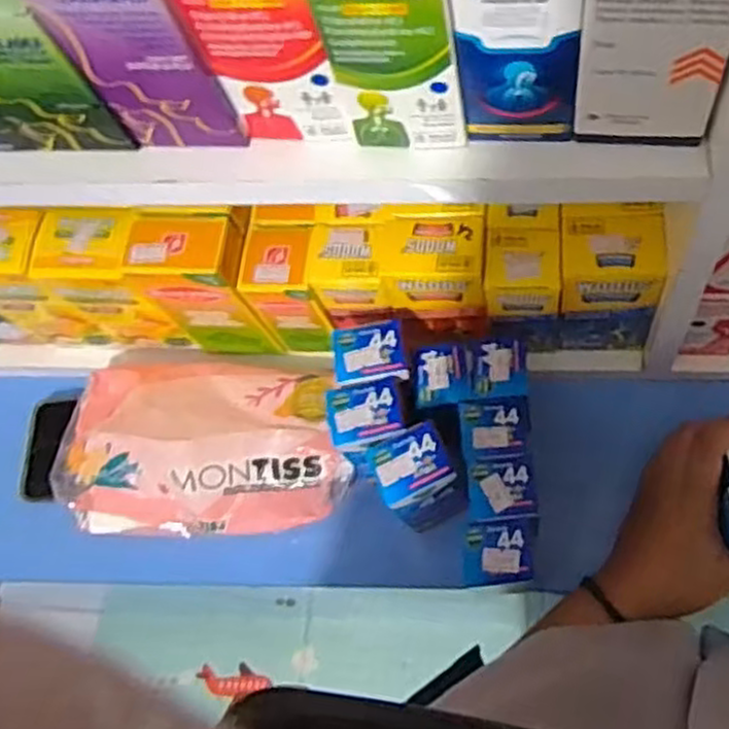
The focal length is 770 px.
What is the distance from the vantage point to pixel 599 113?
30.5 cm

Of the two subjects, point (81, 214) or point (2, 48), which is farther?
point (81, 214)

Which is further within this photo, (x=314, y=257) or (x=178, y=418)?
(x=178, y=418)

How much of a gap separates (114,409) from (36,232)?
133 millimetres

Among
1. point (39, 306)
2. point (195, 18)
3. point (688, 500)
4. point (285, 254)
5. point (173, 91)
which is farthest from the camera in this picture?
point (39, 306)

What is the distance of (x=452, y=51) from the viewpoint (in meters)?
0.282

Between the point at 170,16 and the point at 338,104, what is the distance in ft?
0.245

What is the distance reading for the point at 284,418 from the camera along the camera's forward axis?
552mm

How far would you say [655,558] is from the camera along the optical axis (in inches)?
18.25

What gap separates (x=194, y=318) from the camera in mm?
549

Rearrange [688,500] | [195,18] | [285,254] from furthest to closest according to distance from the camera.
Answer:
1. [285,254]
2. [688,500]
3. [195,18]

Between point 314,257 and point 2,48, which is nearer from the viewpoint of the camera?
point 2,48

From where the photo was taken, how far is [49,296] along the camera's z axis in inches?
21.26

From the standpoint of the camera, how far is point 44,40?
30.8 centimetres

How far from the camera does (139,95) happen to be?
1.090 ft

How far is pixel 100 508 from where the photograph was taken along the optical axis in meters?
0.589

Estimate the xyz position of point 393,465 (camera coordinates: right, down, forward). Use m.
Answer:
(0.019, 0.057, 0.450)

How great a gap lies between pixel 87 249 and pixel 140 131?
169 mm

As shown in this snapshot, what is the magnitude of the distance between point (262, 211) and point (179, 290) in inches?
2.93

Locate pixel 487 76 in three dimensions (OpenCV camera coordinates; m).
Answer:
(0.050, -0.117, 0.298)

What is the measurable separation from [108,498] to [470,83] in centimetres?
41.2

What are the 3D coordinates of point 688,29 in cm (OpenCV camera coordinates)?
(11.7, -12.2, 25.5)

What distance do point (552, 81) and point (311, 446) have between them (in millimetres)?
322
